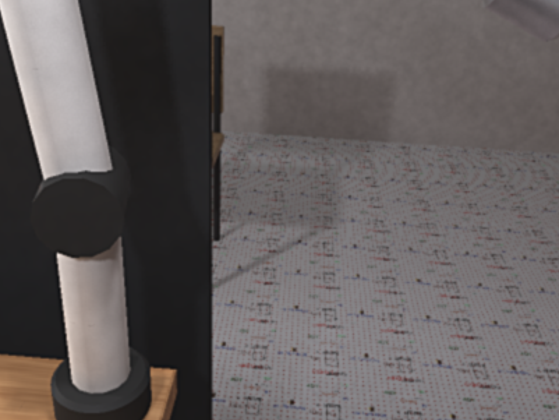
The depth at the spot at (70, 325) is 46 centimetres.
The distance from the camera to the spot at (402, 334) is 210 centimetres.
The real-world distance between the spot at (91, 363) and the spot at (402, 334) is approximately 173 centimetres.
